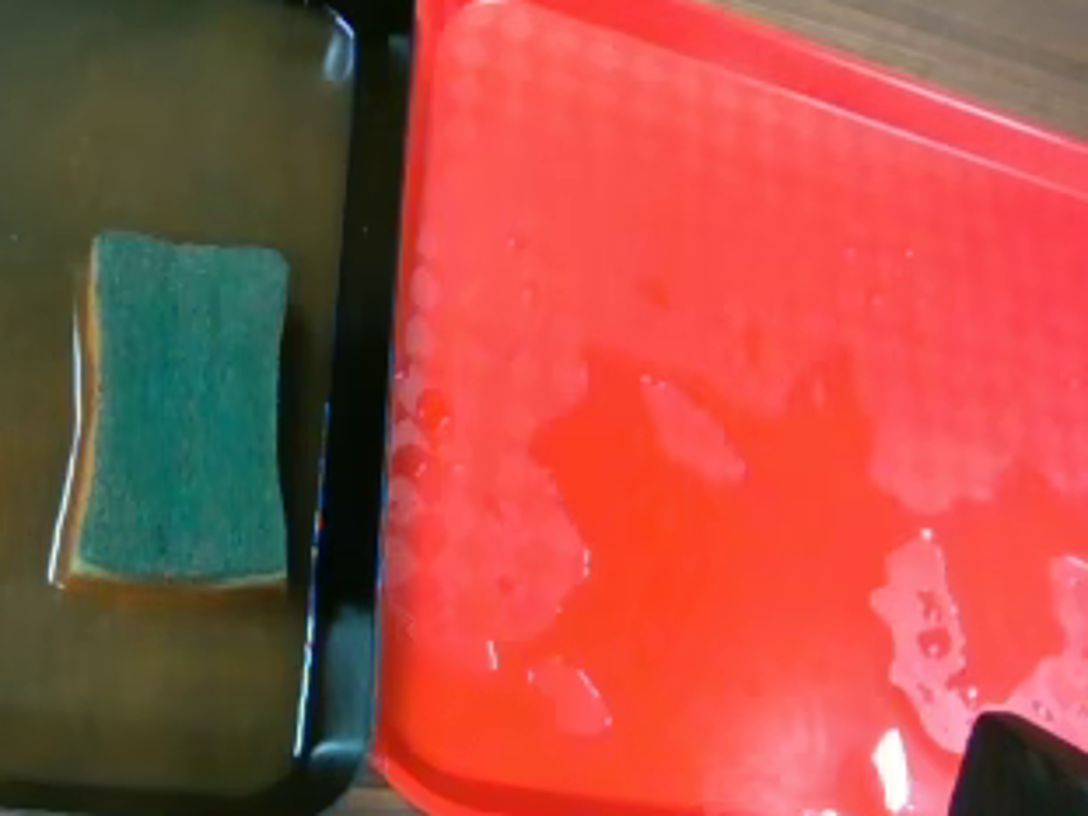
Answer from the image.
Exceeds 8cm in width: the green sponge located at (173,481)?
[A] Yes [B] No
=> [B] No
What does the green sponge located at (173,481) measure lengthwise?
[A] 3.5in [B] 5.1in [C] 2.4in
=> [A] 3.5in
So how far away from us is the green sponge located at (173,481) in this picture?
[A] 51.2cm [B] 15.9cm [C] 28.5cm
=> [C] 28.5cm
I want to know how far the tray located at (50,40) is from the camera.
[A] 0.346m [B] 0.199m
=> [A] 0.346m
